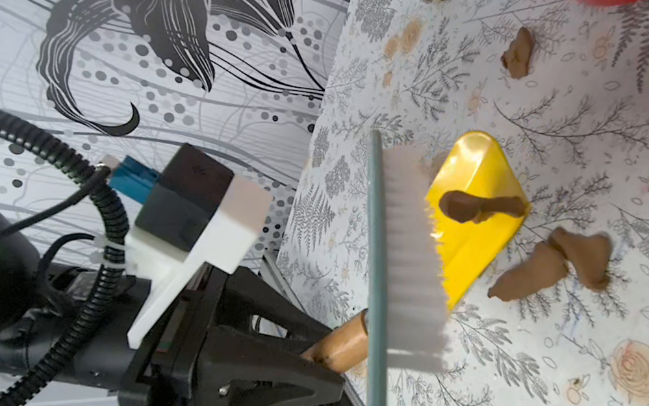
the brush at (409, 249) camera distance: 11.6 cm
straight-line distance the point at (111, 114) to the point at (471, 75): 53.0 cm
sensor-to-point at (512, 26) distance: 35.3 cm
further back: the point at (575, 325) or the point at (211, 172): the point at (575, 325)
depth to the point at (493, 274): 32.2 cm
